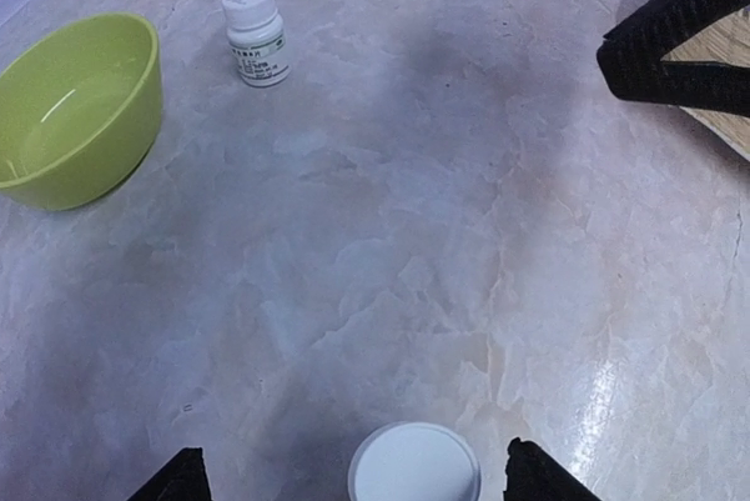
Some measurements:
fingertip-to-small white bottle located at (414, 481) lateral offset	right: 1.3 centimetres
